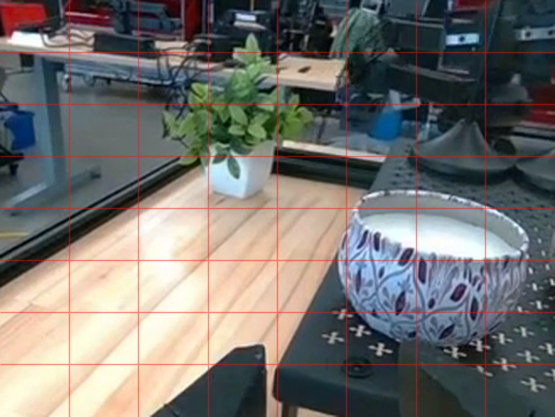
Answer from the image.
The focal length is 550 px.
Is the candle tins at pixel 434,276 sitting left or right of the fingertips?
Looks like right.
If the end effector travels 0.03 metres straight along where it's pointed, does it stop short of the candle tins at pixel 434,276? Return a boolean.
True
